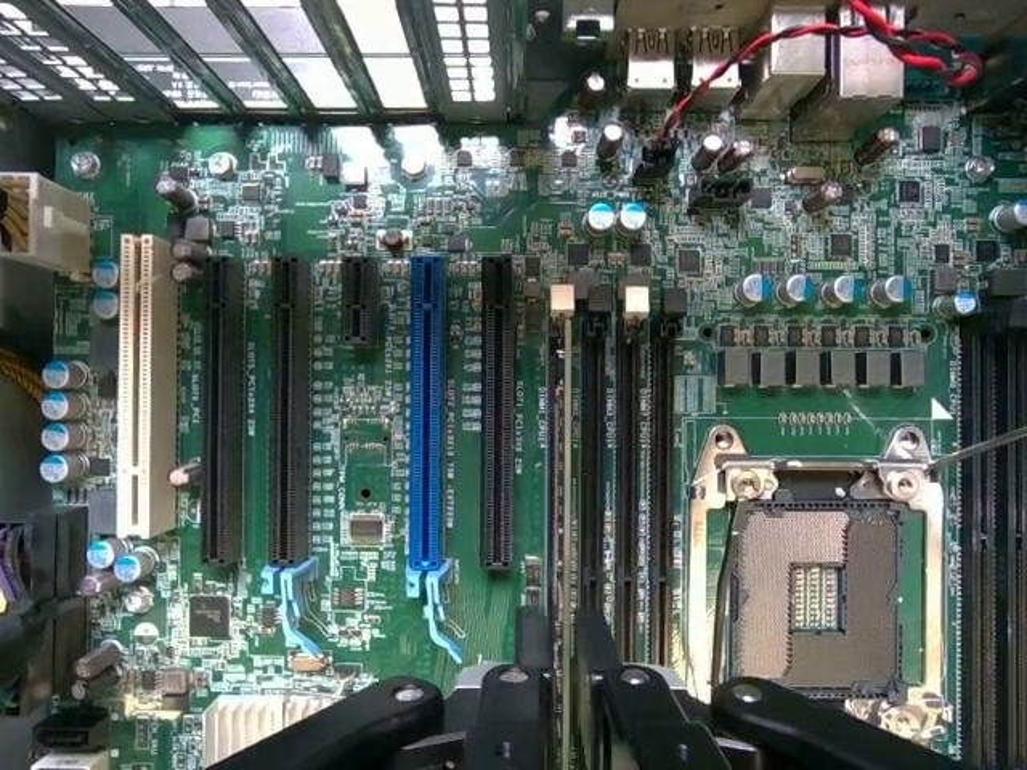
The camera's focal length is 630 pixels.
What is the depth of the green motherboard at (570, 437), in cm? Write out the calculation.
Real span ~ 26.3 cm
Opposite edges: (89, 447), (957, 429)
Span in pixels = sqrt((957 - 89)**2 + (447 - 429)**2) = 868 px
Depth = focal length * real span / span in pixels = 630 * 26.3 / 868 = 19.1 cm
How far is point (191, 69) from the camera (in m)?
0.163
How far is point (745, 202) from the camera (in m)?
0.191
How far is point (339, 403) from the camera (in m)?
0.191
